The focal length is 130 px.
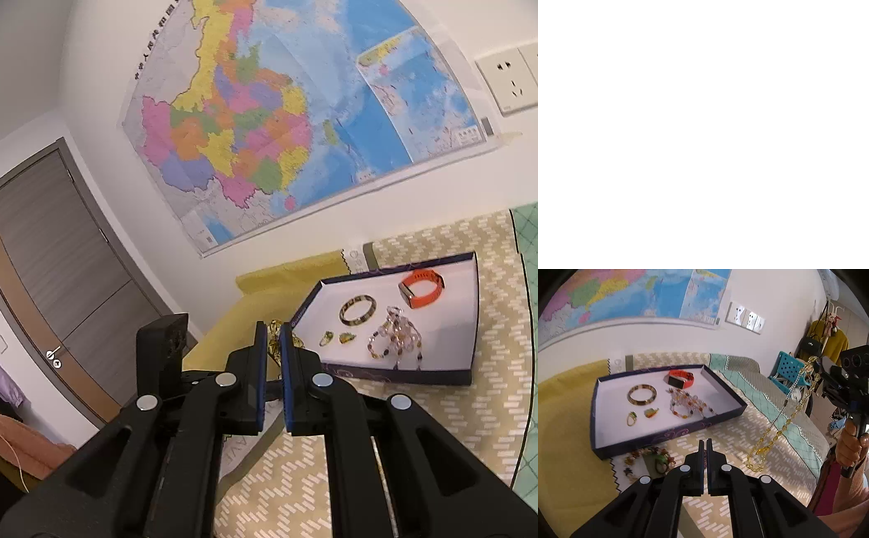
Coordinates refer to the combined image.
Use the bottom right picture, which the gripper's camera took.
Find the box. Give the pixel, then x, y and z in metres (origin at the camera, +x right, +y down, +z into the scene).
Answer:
(670, 435), at (-0.050, 0.034, 0.183)

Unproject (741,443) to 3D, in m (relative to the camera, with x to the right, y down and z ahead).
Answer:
(0.071, 0.059, 0.227)

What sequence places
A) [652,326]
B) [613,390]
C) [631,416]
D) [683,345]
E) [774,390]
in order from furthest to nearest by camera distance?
[774,390]
[683,345]
[652,326]
[613,390]
[631,416]

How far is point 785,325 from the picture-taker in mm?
552

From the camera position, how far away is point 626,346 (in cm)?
27.2

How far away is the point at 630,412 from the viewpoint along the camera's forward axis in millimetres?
202

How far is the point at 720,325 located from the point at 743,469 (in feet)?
1.499

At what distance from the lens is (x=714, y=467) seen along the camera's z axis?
0.266 ft

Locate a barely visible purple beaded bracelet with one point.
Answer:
[704, 456]

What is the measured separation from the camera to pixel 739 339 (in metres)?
0.478

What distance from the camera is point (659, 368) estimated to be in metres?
0.290

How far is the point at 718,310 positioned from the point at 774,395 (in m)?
0.371

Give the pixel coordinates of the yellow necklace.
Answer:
(781, 430)

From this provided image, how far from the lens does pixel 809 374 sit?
72.4 centimetres

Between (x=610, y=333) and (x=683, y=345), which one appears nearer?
(x=610, y=333)

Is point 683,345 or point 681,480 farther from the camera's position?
point 683,345

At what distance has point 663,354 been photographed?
34.2 cm

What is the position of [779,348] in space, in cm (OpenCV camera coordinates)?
(52.9, -44.3, 68.8)

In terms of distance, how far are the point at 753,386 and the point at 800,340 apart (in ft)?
3.233

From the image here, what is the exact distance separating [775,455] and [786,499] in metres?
0.213
